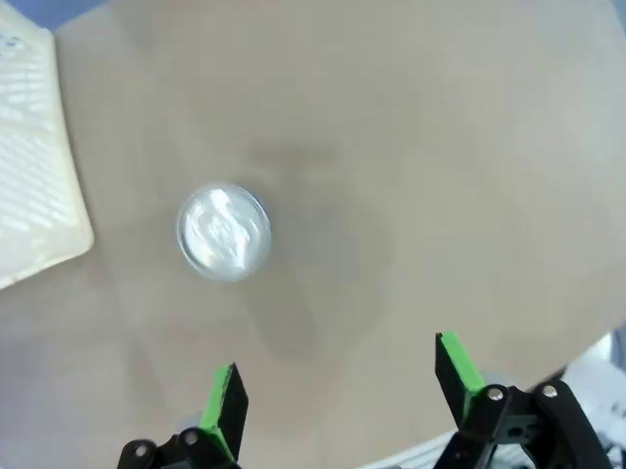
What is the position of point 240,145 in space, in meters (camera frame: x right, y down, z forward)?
(-0.068, -0.083, 0.323)

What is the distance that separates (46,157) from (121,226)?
0.337ft

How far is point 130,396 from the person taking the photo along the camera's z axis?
1.080 ft

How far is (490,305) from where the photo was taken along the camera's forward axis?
37.5 centimetres

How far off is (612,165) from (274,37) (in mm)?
497

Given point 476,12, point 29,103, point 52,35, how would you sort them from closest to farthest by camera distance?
1. point 29,103
2. point 52,35
3. point 476,12

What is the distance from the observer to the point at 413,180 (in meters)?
0.35

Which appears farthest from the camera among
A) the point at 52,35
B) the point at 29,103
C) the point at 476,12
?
the point at 476,12

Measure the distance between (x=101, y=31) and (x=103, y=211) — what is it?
19.7 cm

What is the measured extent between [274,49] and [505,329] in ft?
1.34

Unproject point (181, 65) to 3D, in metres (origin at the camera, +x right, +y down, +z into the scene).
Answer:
(-0.128, -0.166, 0.308)

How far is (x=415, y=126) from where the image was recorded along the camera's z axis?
1.129 ft

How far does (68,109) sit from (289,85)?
0.23m

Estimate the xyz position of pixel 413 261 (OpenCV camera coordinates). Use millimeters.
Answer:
(103, 28, 356)

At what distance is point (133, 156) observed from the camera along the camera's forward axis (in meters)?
0.31

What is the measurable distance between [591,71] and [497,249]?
33.1 centimetres

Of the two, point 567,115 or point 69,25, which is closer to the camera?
point 69,25

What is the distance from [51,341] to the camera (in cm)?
31.1

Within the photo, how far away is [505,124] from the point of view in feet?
1.18

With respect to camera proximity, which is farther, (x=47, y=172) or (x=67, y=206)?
(x=67, y=206)

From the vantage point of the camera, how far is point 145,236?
0.32 m

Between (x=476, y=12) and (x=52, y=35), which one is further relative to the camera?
(x=476, y=12)

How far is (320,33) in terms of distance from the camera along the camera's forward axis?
32.3 cm
